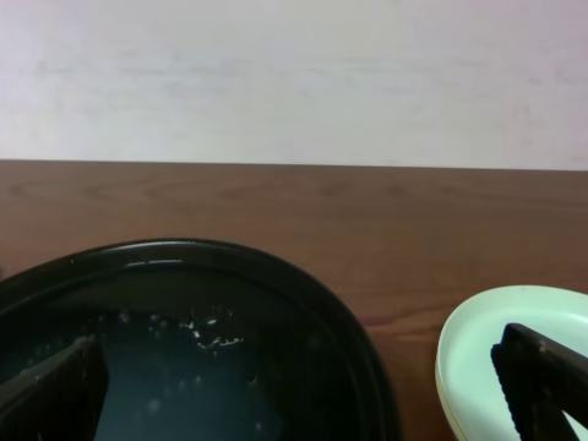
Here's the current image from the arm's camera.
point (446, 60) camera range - 53.8 centimeters
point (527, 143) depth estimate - 59.3 centimeters
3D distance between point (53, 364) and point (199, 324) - 25.5 centimeters
